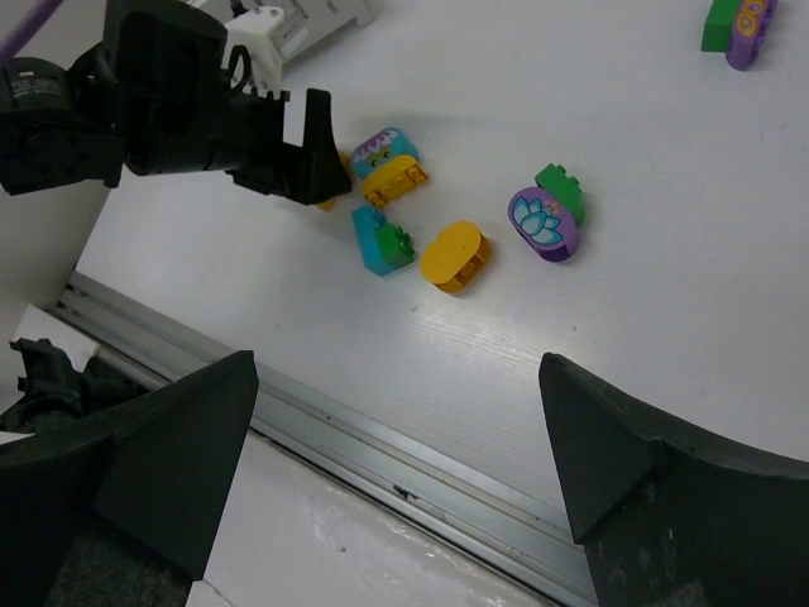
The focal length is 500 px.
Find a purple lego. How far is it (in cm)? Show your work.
Location: (544, 221)
Edges: (515, 195), (573, 253)
Size in pixels = sqrt((573 - 515)**2 + (253 - 195)**2) = 82 px
Physical size ~ 6.8 cm
Distance = focal length * physical size / size in pixels = 500 * 6.8 / 82 = 41.5 cm
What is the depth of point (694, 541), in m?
0.067
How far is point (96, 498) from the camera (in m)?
0.076
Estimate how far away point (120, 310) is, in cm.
65.8
